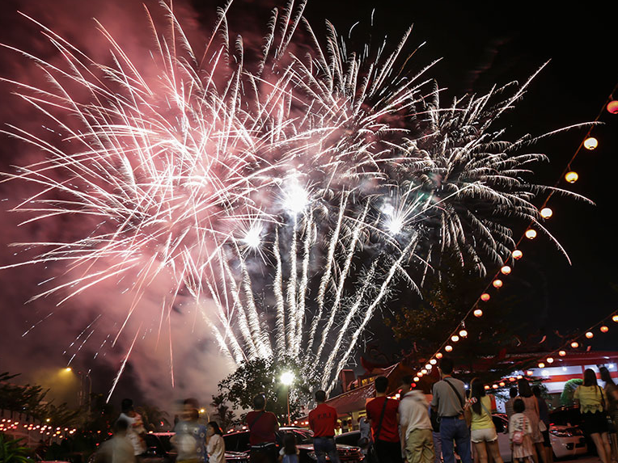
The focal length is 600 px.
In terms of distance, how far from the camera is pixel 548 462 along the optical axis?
11.3 m

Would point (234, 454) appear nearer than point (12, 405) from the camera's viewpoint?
Yes

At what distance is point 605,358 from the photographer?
1383 inches

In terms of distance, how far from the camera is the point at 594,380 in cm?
932

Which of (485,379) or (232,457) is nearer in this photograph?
(232,457)

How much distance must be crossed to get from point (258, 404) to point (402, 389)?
250cm

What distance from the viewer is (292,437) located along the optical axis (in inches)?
382

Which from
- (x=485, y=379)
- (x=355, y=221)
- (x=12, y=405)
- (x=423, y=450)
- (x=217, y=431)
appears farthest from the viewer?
(x=12, y=405)

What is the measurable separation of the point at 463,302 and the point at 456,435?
84.1 feet

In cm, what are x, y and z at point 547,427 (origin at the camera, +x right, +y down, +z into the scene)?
(477, 392, 1161)

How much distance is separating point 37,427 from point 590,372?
5279 centimetres

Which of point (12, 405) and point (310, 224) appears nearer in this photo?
point (310, 224)

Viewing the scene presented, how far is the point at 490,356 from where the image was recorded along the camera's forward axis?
102 ft

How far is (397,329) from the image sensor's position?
112ft

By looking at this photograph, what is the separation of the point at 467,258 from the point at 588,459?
20441mm

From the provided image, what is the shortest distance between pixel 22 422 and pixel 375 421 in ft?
153

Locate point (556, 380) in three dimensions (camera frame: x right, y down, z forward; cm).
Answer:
(1509, 906, 3533)

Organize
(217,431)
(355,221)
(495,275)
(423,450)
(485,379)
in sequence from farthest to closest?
1. (485,379)
2. (355,221)
3. (495,275)
4. (217,431)
5. (423,450)

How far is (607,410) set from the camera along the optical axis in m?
9.32

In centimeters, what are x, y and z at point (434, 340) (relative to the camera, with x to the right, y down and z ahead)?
(693, 602, 3235)

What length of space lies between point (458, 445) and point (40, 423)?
2253 inches

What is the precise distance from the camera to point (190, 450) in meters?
7.50

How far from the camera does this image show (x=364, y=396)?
28.6m
